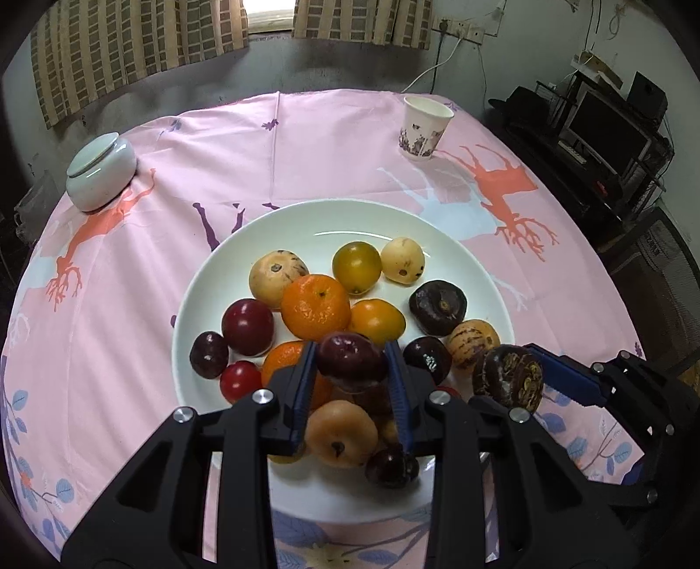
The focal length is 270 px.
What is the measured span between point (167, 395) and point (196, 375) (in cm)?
4.8

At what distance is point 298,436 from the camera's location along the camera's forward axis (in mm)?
70

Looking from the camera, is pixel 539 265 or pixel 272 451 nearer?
pixel 272 451

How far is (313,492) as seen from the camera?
0.129 m

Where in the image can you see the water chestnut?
[507, 376]

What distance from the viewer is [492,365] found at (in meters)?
0.108

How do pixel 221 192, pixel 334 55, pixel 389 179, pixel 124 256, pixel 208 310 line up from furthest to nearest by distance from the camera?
pixel 334 55
pixel 389 179
pixel 221 192
pixel 124 256
pixel 208 310

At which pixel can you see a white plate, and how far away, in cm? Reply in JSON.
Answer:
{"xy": [453, 266], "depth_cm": 23.0}

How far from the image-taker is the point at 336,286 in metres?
0.171

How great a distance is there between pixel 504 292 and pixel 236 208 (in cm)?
29.9

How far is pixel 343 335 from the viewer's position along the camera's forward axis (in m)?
0.112

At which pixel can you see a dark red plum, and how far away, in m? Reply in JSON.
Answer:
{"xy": [350, 361], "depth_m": 0.106}

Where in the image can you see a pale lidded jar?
[101,170]

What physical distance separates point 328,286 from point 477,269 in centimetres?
13.6

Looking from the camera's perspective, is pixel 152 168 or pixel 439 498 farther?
pixel 152 168

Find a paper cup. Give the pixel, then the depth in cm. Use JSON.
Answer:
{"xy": [425, 127], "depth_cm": 30.9}

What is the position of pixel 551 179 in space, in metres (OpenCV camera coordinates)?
(0.744, -0.362, 0.737)

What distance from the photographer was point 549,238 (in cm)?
28.3

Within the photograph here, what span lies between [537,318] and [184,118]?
0.670 meters

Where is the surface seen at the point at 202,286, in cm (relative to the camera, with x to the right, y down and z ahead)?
(-11.5, 0.6, 18.7)

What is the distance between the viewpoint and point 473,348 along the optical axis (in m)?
0.166

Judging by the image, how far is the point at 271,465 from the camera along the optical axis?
5.51 inches
